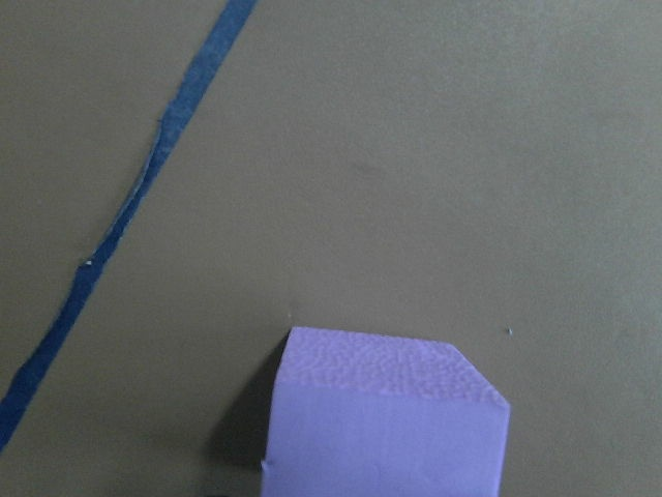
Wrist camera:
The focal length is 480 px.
Camera-to-surface at (371,166) range? [inches] Tell me briefly. 7.0in or so.
Measure the straight-line distance from the surface at (216,377) to the surface at (371,166). [inches] Tell me briefly. 3.9in
How far from the camera would you say the surface at (216,377) is? [inches] Tell me briefly. Somewhere near 7.2in.
So how far away from us is the surface at (622,294) in this picture? [inches] Answer in a sentence. It's 7.2in away.
Say the depth of the surface at (123,48). [inches] Tell me briefly. Approximately 6.9in.
How far is it from the surface at (622,294) over to the surface at (31,440)? [inches] Answer in a sentence. The distance is about 9.2in.
How much distance separates the camera from the surface at (280,283)? [inches] Tell me briefly. 7.1in from the camera.
